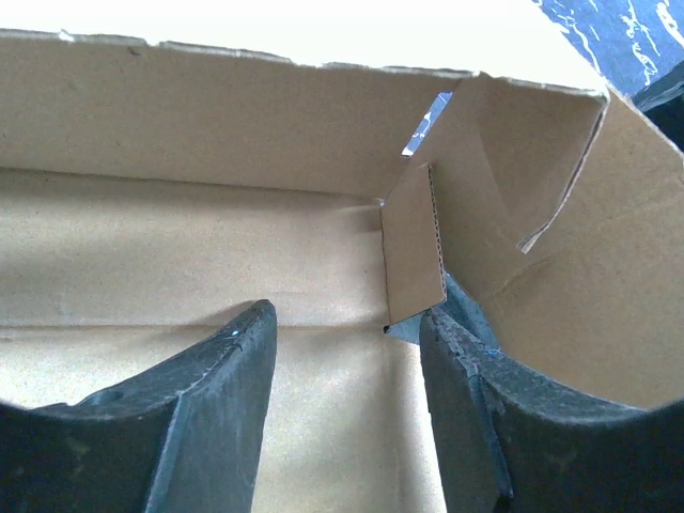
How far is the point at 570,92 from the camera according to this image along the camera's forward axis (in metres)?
0.10

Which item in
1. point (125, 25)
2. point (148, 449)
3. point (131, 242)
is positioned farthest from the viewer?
point (131, 242)

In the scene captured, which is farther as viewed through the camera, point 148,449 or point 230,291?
point 230,291

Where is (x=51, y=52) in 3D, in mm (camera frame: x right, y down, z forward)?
(-65, -46, 104)

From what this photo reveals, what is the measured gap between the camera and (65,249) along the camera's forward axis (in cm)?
14.2

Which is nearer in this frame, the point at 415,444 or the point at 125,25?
the point at 125,25

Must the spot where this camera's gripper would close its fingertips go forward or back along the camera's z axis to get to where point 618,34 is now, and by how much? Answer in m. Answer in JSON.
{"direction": "forward", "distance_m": 0.132}

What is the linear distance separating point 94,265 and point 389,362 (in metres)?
0.10

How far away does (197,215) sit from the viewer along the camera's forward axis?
0.16m

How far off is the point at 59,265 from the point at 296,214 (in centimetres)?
7.6

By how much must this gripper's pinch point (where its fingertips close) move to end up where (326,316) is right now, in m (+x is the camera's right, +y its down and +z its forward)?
(-0.006, 0.001, 0.006)

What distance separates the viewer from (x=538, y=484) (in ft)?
0.19

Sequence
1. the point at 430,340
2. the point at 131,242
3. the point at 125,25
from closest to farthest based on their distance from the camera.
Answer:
1. the point at 125,25
2. the point at 430,340
3. the point at 131,242

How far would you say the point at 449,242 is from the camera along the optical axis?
16.3 centimetres

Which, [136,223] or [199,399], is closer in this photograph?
[199,399]

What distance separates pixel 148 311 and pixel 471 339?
0.10m

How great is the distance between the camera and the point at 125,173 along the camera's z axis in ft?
0.50

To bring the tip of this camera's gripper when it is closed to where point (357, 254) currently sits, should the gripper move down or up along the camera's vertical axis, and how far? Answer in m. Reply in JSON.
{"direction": "up", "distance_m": 0.020}

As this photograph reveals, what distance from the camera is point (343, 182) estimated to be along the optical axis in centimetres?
16.3

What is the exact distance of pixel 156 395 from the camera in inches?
3.09

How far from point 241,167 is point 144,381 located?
8.2 centimetres

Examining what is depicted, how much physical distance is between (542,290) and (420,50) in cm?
8.3

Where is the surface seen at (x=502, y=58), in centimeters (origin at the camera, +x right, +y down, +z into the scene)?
(3.7, -4.6, 10.5)

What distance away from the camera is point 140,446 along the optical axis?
0.06 m

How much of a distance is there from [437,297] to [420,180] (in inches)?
1.54

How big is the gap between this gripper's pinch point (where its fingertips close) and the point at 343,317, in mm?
8

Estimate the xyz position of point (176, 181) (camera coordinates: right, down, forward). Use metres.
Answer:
(-0.056, -0.026, 0.158)
